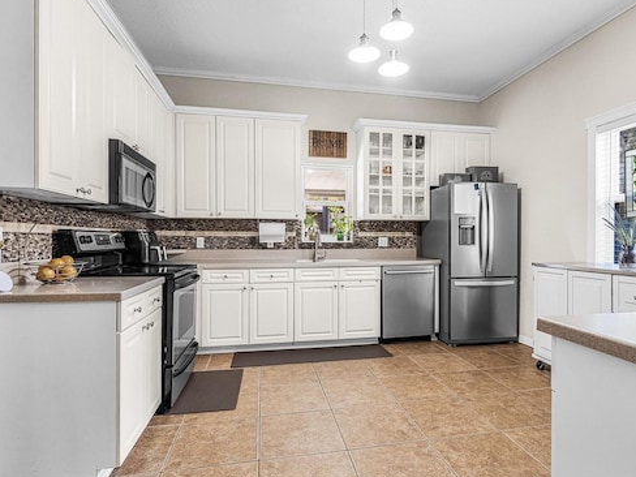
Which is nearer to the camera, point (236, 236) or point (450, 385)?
point (450, 385)

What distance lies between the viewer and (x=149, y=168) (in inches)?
125

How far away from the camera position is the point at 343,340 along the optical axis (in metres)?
4.22

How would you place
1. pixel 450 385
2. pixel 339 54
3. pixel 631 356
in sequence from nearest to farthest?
pixel 631 356 → pixel 450 385 → pixel 339 54

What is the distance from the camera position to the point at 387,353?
3950mm

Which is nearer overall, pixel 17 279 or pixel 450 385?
pixel 17 279

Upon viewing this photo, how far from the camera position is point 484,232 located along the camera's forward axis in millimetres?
4098

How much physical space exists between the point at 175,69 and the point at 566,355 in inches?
180

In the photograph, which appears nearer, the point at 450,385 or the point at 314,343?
the point at 450,385

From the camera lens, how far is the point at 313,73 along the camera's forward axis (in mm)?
4396

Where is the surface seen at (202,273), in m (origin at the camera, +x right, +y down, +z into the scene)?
(-1.10, 0.33, 3.92)

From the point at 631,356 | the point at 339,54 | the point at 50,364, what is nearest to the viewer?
the point at 631,356

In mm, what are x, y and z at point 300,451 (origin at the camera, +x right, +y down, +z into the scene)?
(-89, 1167, 2234)

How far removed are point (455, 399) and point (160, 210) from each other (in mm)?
2950

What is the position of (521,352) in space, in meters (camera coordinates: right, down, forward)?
(2.05, 1.14, 3.90)

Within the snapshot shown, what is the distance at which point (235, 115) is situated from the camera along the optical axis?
4.21m

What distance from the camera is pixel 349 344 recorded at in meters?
4.27

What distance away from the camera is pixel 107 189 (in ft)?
8.37

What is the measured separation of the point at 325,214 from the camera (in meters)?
4.72

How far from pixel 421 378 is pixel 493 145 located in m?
2.98

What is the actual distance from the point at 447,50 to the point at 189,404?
3.76 m

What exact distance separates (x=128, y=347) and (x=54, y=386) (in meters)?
0.33

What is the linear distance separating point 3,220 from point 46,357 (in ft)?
2.63
